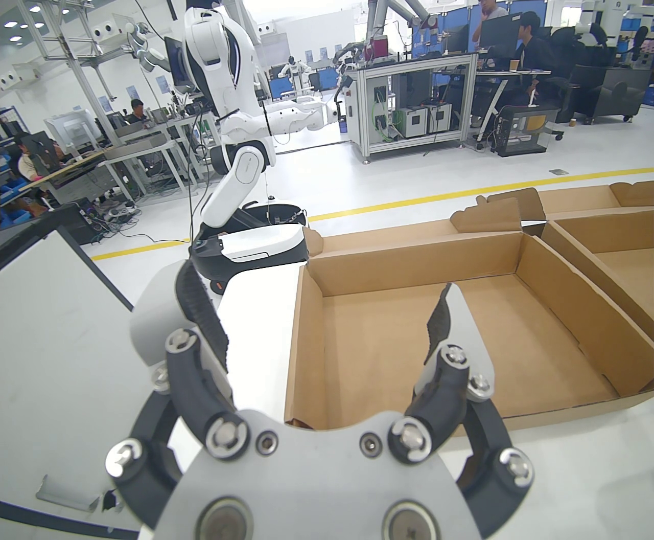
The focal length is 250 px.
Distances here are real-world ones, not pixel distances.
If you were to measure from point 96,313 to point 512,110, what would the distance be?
3.452m

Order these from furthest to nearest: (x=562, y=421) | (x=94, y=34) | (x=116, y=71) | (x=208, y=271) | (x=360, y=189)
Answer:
(x=116, y=71) → (x=94, y=34) → (x=360, y=189) → (x=208, y=271) → (x=562, y=421)

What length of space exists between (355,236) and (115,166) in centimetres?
431.7

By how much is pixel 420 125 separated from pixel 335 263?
3.081m

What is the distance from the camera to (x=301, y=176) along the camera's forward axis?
2950mm

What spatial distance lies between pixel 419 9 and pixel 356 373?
3.771 m

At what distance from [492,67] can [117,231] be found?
454.7 centimetres

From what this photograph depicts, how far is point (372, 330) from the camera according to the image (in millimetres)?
320

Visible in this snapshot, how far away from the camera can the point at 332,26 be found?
13.081ft

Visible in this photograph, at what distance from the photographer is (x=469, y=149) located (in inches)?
108.19

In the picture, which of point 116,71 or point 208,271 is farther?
point 116,71

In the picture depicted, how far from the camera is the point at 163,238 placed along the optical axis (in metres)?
2.382

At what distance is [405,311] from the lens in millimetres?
337

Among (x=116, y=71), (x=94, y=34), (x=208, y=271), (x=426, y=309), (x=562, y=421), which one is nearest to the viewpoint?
(x=562, y=421)

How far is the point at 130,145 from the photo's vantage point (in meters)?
3.083

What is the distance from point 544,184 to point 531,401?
2577mm

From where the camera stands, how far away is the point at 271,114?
0.957 m

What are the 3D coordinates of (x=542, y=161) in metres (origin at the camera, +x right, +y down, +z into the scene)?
(2.215, -1.102, 2.257)

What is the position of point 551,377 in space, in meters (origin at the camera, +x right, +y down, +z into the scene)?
(0.239, 0.107, 0.234)

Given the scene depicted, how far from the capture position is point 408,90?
284.1 cm

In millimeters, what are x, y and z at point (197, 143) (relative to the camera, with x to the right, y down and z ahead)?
(-1801, -1926, 3527)

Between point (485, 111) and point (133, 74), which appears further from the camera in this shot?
point (133, 74)
